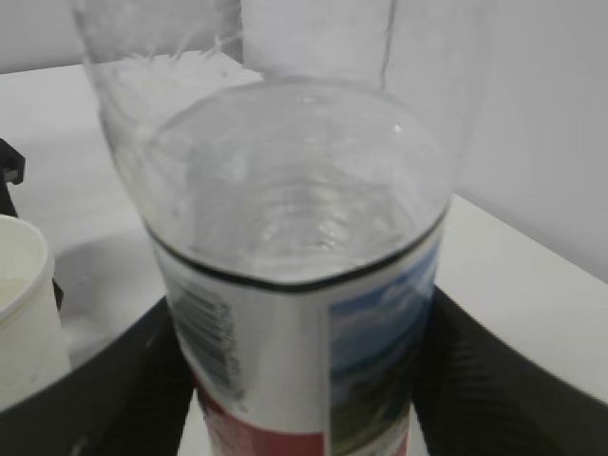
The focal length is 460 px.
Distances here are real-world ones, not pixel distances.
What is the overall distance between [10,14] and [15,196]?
0.38m

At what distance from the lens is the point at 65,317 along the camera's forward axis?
0.26 m

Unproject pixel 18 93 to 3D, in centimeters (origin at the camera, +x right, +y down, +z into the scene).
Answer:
(-36.7, -15.0, 60.1)

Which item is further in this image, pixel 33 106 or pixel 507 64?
pixel 33 106

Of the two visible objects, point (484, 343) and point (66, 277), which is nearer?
point (484, 343)

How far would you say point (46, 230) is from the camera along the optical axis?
0.34 meters

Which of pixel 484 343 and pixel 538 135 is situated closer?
pixel 484 343

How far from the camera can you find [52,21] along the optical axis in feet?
2.12

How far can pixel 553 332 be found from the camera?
24.9 cm

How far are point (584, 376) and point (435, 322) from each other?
0.18 meters

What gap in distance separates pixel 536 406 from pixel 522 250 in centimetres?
26.6

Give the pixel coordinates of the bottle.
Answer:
(294, 285)

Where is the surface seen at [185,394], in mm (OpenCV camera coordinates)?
(-26, 40, 102)

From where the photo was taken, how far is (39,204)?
368 millimetres

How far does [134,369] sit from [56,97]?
60.7 centimetres

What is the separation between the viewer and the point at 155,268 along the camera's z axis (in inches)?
11.81

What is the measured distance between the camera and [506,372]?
7.7cm

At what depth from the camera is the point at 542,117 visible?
297mm
